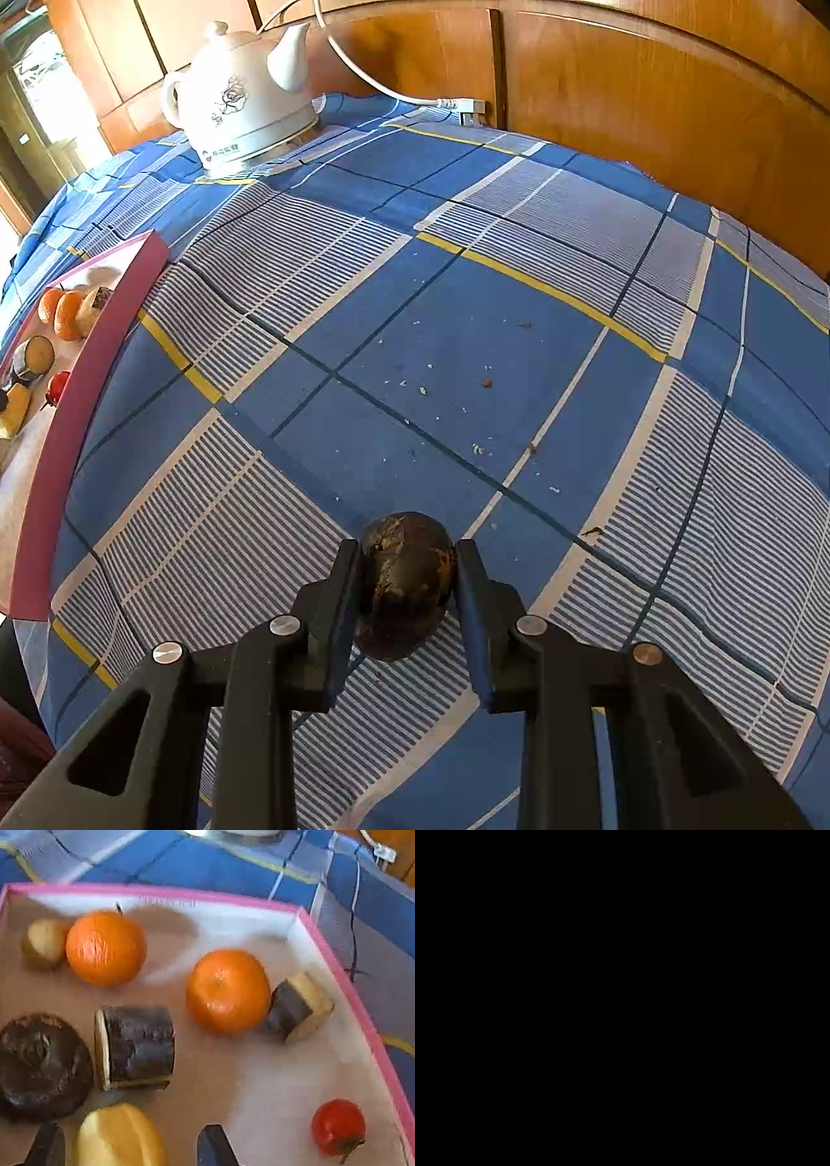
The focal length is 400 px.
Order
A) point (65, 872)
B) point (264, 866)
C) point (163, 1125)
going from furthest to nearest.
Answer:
point (264, 866)
point (65, 872)
point (163, 1125)

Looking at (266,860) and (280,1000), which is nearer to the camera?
(280,1000)

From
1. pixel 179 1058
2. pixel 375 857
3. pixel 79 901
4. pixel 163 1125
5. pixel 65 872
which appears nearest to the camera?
pixel 163 1125

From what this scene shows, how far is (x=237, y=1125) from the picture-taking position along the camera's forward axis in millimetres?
171

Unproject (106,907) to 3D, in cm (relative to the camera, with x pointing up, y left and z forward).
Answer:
(5.3, 5.7, 22.0)

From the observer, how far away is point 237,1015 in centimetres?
18.4

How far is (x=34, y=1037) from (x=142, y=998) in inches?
2.75

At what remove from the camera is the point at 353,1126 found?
0.532 ft

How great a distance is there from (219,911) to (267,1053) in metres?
0.095

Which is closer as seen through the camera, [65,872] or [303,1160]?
[303,1160]

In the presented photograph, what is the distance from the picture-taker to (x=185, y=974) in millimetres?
222

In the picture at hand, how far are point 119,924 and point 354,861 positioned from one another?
382 mm

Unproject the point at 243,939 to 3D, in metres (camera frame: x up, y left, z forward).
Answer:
(0.038, -0.024, 0.259)

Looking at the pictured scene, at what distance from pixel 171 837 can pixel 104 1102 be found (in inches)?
10.52

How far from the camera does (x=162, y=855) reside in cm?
31.8

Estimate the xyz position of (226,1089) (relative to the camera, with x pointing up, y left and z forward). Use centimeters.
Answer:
(-4.2, -0.9, 18.1)

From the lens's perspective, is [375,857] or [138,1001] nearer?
[138,1001]

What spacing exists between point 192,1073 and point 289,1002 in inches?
2.34

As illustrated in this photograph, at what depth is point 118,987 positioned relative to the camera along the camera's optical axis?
0.202 meters

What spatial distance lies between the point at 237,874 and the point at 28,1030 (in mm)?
241

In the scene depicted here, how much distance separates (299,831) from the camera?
18.83 inches

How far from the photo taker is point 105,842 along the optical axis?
31.2cm

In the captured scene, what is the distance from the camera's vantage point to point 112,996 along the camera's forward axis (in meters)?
0.196
